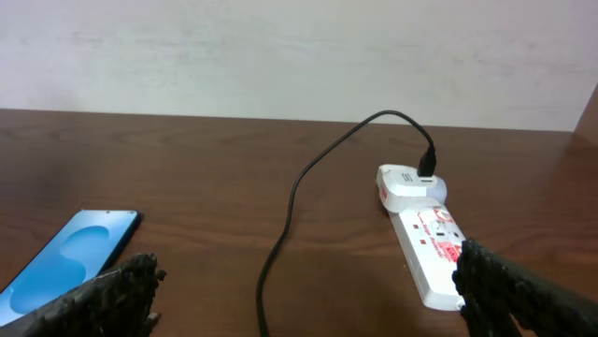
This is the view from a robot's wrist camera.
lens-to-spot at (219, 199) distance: 390 mm
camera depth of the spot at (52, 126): 556 mm
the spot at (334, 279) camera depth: 292 mm
